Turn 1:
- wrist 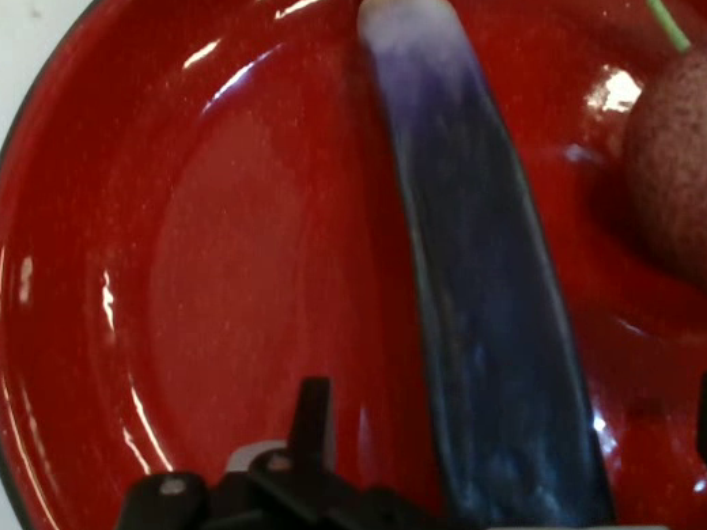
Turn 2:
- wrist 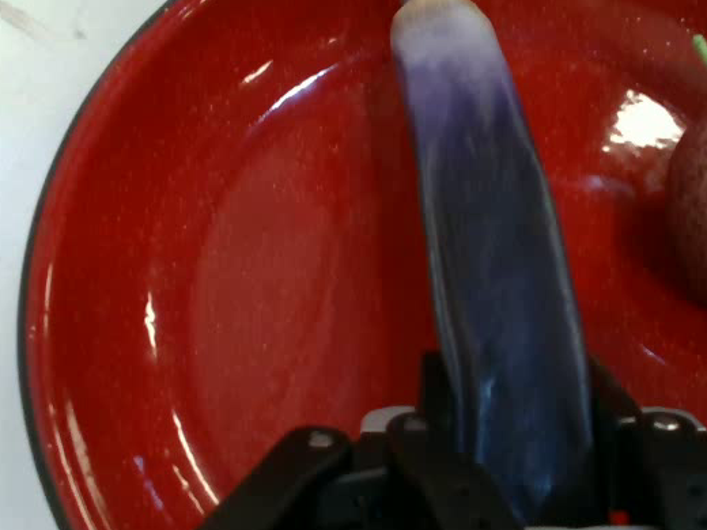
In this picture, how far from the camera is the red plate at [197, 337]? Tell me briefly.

9 inches, roughly.

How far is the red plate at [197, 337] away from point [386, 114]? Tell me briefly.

4 inches

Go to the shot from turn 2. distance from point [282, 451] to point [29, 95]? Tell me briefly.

Looks like 8 inches.

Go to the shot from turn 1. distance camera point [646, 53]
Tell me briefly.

It's about 10 inches away.

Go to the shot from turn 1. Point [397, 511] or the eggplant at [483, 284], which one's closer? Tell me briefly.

Point [397, 511] is the nearer one.

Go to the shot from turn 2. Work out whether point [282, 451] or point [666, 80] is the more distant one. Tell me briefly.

Looks like point [666, 80].

